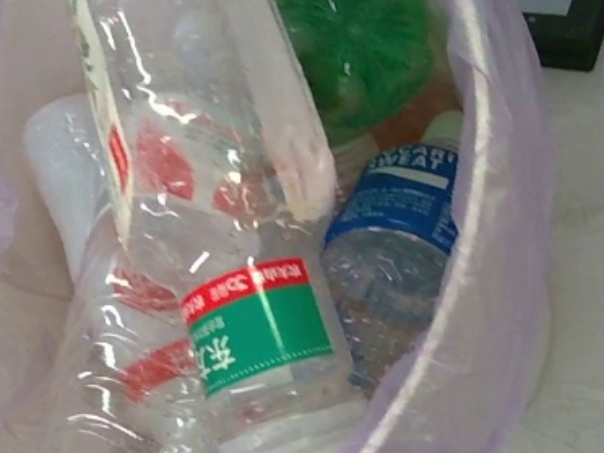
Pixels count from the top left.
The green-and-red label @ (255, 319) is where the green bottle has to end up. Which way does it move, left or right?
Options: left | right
left
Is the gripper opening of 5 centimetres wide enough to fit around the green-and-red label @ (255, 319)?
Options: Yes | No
Yes
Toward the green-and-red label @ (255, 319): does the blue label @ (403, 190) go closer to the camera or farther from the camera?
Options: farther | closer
closer
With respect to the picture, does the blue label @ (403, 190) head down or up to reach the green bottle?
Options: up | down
up
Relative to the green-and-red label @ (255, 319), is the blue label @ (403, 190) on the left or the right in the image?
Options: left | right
right
